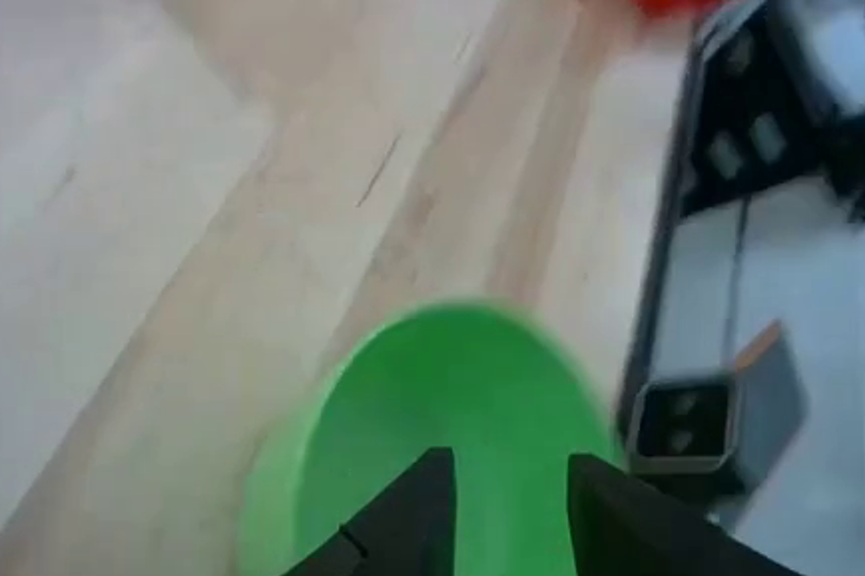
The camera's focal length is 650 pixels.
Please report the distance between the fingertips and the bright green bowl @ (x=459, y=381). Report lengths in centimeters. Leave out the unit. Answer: 9.1
